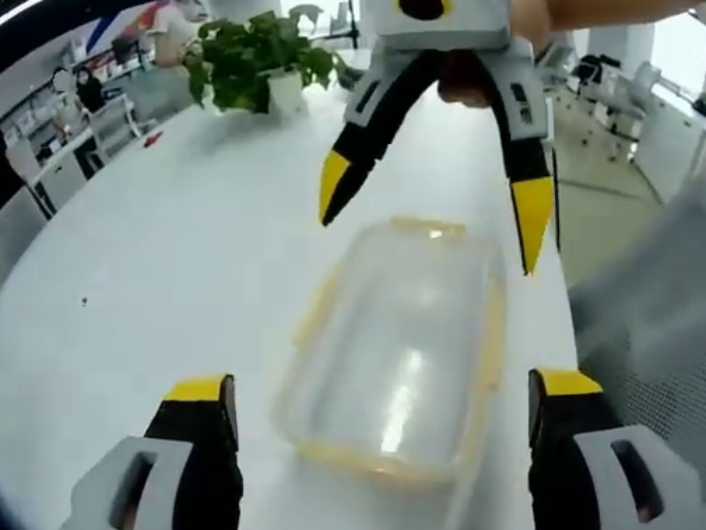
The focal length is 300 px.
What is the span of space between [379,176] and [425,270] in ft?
0.607

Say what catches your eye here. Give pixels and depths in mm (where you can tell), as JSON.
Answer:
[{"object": "lidded clear plastic yellow-latched container", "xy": [397, 350]}, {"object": "white table", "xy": [137, 280], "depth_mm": 327}]

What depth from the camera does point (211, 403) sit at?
8.5cm

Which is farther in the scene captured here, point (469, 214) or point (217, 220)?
point (217, 220)

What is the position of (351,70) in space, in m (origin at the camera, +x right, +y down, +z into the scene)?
(-0.016, -0.557, 0.726)

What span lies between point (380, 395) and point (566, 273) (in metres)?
1.385

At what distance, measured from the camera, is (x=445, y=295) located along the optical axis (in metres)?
0.265

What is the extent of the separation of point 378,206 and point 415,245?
8.3cm

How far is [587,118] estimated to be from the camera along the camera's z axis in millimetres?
2369

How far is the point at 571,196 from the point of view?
4.927 ft

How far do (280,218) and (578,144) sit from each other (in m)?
2.822

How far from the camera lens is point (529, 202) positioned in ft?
0.422

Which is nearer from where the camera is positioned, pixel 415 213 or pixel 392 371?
pixel 392 371

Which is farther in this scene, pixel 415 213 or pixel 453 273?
pixel 415 213

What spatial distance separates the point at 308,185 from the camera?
418 millimetres

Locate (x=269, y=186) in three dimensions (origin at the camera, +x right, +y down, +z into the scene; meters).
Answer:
(-0.130, -0.117, 0.430)

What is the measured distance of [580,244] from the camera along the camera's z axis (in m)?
1.257

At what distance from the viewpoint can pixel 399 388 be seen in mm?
213
